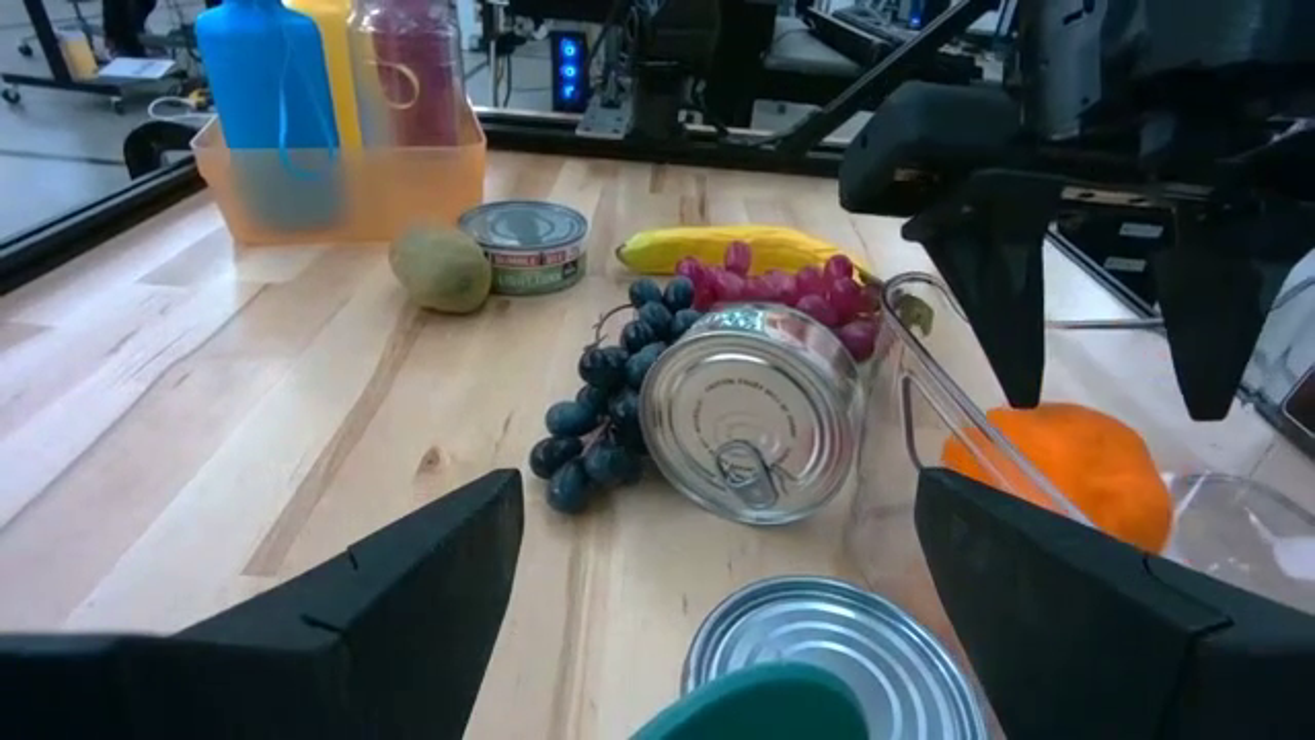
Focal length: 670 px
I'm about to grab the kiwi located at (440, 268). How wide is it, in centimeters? 5.8 centimeters
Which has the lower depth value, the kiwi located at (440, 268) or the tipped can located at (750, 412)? the tipped can
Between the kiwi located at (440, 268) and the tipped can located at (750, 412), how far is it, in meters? 0.221 meters
